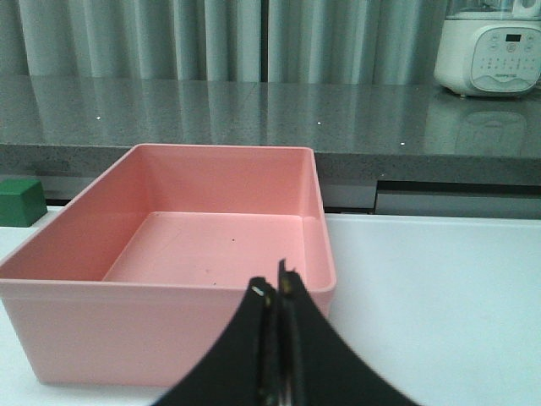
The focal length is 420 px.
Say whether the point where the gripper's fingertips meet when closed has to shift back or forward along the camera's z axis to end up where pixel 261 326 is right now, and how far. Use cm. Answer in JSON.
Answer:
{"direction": "back", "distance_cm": 3.1}

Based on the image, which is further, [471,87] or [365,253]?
[471,87]

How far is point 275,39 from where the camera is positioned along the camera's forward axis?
3.661 ft

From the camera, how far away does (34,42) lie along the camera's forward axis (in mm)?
1140

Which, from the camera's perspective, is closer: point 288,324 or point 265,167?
point 288,324

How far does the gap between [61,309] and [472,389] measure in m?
0.313

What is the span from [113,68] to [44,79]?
0.181 m

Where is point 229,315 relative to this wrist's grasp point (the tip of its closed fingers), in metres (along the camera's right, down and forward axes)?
(-0.029, 0.052, 0.171)

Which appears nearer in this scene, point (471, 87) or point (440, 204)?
point (440, 204)

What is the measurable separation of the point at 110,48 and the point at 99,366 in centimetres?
104.6

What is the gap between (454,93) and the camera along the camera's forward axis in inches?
39.89

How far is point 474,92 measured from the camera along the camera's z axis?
3.044 feet

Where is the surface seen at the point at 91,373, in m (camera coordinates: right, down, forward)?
(-0.135, 0.138, 0.321)

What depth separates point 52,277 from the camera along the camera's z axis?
1.182 feet

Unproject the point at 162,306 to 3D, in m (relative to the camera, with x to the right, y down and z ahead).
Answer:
(-0.072, 0.078, 0.287)

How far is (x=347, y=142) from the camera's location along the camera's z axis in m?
0.626

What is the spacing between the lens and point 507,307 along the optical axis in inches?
16.55

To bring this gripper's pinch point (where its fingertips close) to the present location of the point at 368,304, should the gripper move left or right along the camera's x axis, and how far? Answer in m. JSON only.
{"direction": "right", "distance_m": 0.098}

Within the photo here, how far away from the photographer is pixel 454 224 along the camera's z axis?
0.584 m

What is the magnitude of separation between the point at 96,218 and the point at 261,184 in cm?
22.1

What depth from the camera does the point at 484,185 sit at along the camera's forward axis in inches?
23.50

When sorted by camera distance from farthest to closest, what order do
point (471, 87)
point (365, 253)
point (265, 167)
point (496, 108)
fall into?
point (471, 87) → point (496, 108) → point (265, 167) → point (365, 253)

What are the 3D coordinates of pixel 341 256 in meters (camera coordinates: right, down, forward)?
(0.089, 0.077, 0.503)

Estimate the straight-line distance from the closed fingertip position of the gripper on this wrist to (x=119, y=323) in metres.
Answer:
0.217

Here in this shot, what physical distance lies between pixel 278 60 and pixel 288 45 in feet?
0.157

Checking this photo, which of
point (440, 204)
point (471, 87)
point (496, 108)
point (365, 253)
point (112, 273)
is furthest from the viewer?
point (471, 87)

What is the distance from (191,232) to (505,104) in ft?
2.457
